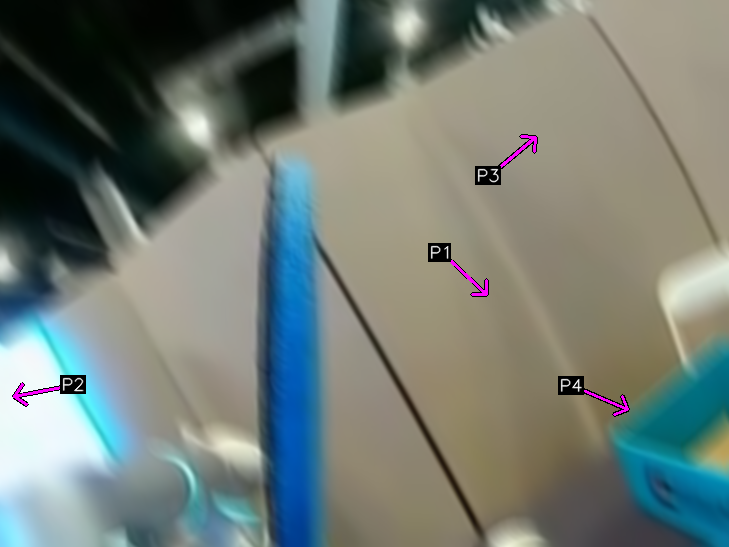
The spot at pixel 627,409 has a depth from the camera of 1.95 meters.
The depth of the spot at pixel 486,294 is 1.93 meters.
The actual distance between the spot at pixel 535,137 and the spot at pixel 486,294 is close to 0.63 meters.
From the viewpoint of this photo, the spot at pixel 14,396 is 1.69 meters away.
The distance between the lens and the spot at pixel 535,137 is 1.94 meters.
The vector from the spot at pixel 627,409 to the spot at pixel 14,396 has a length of 2.40 meters.
